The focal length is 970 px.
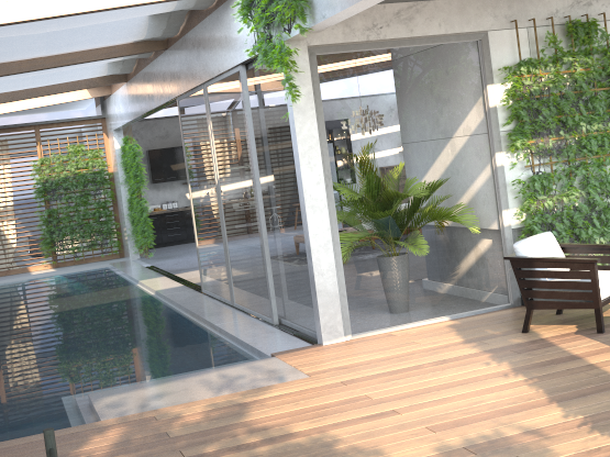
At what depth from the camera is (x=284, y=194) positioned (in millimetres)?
9523

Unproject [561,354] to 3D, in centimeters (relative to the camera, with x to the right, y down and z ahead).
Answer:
(189, 93, 716)

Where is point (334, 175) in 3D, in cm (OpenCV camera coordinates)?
(27, -48, 874)

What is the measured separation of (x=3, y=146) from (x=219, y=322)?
12035 mm

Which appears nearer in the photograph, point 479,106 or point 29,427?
point 29,427

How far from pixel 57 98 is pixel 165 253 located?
4008 mm

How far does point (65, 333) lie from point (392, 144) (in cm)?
529

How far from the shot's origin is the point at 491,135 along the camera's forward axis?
30.1ft

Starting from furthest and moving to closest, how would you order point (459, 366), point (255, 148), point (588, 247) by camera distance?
point (255, 148) → point (588, 247) → point (459, 366)

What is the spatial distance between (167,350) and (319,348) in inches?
80.8

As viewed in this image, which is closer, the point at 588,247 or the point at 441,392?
the point at 441,392

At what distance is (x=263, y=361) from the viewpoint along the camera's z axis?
838 cm

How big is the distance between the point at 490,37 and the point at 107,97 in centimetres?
1309

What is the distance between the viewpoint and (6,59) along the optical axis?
12332 mm

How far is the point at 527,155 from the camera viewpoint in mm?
9156

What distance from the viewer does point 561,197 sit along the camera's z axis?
9.24 m

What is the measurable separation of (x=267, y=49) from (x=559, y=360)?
3628 mm

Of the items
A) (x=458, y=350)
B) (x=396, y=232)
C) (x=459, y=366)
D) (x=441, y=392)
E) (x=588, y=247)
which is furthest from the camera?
(x=396, y=232)

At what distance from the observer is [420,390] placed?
669 cm

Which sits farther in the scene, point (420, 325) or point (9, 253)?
point (9, 253)

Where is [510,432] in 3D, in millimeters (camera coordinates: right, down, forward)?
(1160, 1148, 5505)

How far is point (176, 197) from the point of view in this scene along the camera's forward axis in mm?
23584

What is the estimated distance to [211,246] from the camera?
1271cm
